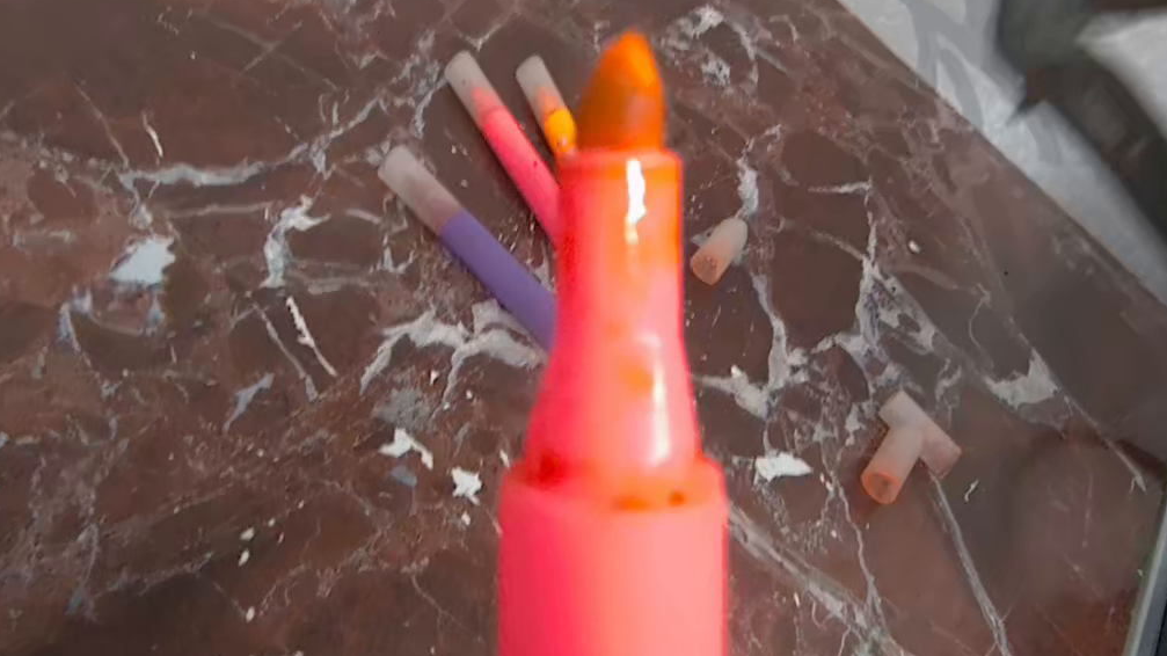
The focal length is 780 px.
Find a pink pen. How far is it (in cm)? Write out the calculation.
Pixel: (613, 592)
Edges: (500, 495), (727, 496)
Size in pixels = √((727 - 500)² + (496 - 495)²) = 227 px
Actual size ≈ 1.4 cm
Depth = focal length × actual size / size in pixels = 780 × 1.4 / 227 = 4.8 cm
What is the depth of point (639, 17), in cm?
48.9
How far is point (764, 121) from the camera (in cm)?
47.7
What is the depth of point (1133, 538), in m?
0.39
